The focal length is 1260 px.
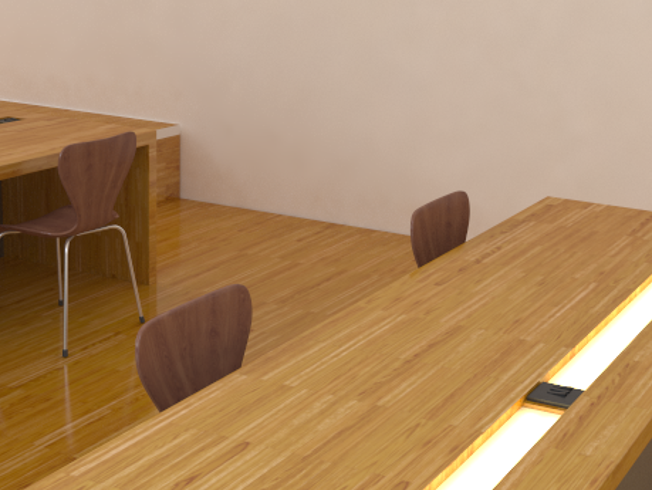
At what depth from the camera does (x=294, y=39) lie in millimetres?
5904

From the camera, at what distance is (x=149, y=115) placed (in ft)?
21.0

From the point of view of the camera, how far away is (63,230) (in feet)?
14.1

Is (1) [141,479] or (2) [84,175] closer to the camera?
(1) [141,479]

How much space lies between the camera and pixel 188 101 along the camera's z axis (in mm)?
6272

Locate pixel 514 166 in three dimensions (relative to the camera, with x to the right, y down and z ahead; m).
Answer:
(0.83, -0.34, 5.51)

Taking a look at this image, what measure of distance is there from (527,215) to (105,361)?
146cm

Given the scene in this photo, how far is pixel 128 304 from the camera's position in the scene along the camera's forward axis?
4.73 meters

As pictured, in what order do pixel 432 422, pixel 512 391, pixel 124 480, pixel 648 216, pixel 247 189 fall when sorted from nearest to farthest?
pixel 124 480
pixel 432 422
pixel 512 391
pixel 648 216
pixel 247 189

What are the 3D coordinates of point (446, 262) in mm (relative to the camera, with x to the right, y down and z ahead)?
(308, 43, 3192)

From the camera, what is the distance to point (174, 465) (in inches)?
79.4

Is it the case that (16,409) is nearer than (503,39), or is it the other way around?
(16,409)

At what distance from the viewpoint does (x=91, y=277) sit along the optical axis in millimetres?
5049

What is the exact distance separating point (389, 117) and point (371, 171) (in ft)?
0.91

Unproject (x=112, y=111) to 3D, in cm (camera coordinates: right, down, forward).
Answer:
(-108, -68, 651)

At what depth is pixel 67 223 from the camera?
4.38m

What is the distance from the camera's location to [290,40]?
592cm

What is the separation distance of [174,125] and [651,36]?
95.0 inches

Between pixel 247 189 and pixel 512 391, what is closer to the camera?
pixel 512 391

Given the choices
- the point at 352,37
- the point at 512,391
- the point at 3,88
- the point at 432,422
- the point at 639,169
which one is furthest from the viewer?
the point at 3,88

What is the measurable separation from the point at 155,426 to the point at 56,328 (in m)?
2.38

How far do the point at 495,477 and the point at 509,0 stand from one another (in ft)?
12.0

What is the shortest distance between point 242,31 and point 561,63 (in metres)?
1.60
